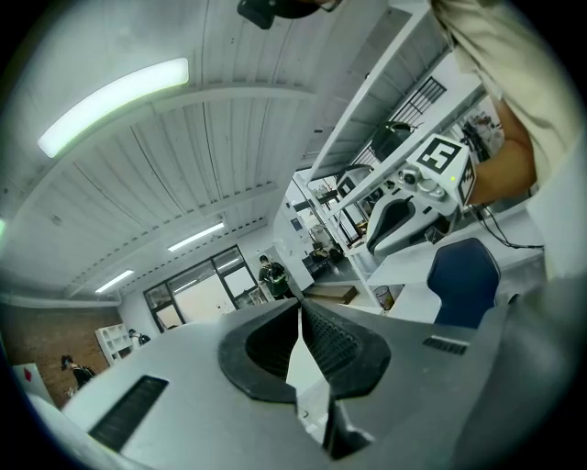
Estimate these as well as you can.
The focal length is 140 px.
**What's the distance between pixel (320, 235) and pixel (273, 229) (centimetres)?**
177.6

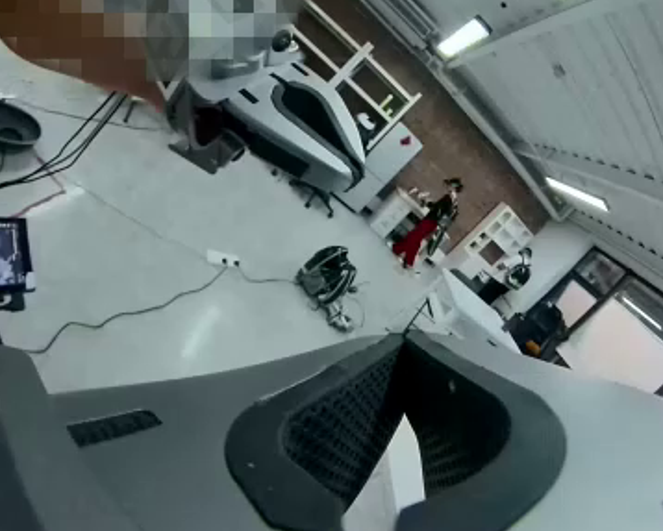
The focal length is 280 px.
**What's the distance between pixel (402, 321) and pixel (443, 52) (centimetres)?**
321.2

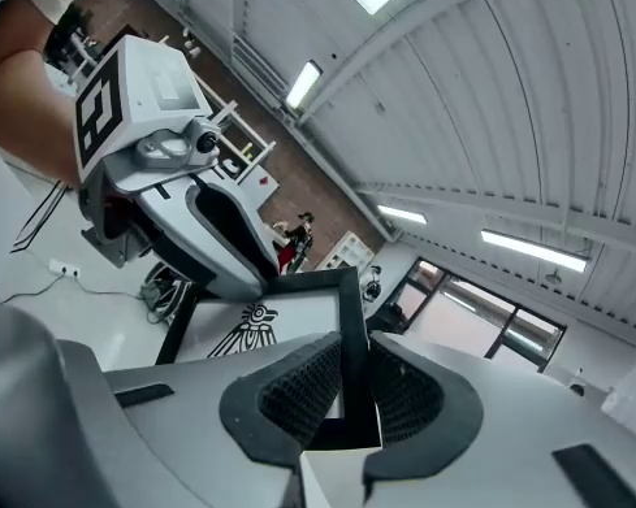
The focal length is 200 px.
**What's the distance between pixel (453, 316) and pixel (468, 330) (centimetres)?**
45.6

